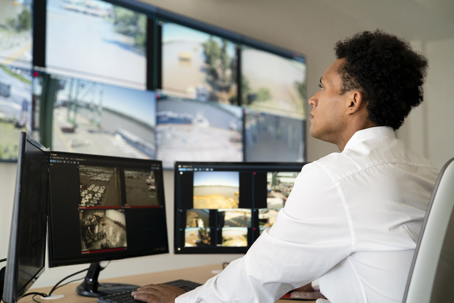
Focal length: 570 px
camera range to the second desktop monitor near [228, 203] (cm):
193
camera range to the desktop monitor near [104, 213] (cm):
172
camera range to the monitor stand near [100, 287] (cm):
174
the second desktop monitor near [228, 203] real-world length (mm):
484
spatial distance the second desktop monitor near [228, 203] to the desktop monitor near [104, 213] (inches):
17
